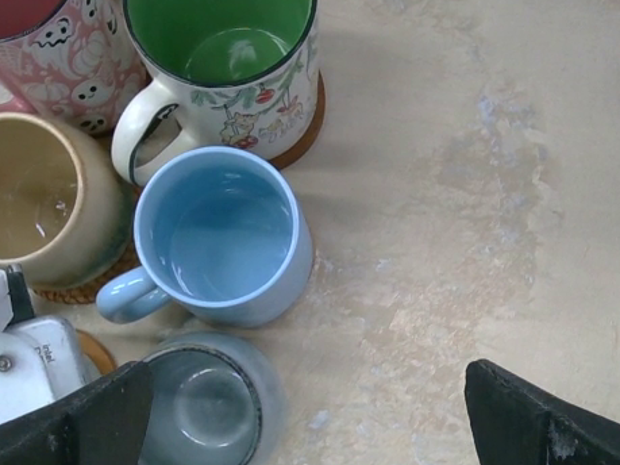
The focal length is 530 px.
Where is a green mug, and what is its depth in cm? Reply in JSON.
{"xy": [228, 49], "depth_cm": 36.9}
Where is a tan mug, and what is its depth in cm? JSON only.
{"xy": [34, 198], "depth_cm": 35.1}
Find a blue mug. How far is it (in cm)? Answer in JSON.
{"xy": [223, 239], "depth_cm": 37.1}
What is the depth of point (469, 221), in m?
0.384
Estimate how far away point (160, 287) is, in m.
0.287
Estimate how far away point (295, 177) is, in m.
0.386
